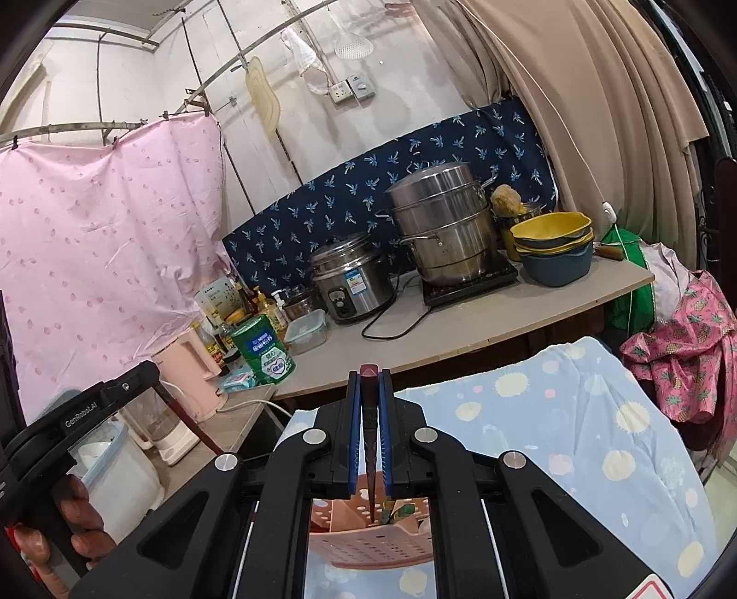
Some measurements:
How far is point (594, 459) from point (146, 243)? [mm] Roughly 1355 millimetres in a straight line.
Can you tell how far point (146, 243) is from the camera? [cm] Depth: 81.8 centimetres.
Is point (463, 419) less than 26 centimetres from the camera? nope
